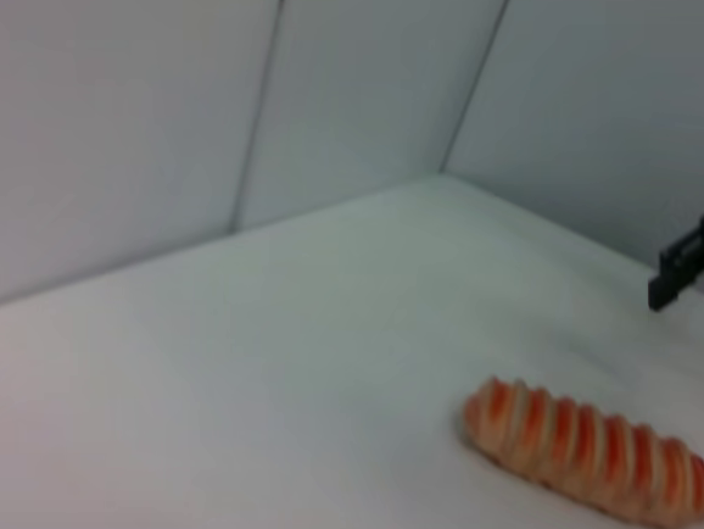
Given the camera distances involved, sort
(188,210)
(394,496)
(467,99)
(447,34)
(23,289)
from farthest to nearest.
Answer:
(467,99) → (447,34) → (188,210) → (23,289) → (394,496)

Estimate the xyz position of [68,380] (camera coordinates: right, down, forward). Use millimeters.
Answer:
(-145, 60, 380)

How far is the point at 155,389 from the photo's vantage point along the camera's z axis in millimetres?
393

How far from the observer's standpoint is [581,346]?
59.2 cm

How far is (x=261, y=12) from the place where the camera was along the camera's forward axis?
0.486 meters

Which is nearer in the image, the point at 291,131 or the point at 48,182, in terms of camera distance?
the point at 48,182

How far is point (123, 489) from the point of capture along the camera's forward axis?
1.082 feet

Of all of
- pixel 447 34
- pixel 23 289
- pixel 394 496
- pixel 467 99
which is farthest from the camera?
pixel 467 99

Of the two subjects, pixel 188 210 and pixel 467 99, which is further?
pixel 467 99

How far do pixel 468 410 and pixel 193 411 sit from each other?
0.519 ft

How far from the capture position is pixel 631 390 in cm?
55.4

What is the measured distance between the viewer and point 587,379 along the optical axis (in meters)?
0.547

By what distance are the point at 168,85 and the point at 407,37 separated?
0.924ft

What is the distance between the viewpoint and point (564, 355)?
1.873ft

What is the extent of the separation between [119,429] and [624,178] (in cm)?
62.3

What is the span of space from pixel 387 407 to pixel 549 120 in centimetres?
49.0

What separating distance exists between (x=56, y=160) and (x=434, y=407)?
0.861ft

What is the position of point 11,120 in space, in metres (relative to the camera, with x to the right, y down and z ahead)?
(-0.171, -0.073, 0.372)

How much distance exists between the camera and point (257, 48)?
500 mm

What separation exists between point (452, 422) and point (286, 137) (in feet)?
0.847

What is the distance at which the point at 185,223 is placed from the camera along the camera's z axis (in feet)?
1.733

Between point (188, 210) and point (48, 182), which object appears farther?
point (188, 210)

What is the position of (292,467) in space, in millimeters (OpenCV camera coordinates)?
(-30, 102, 375)
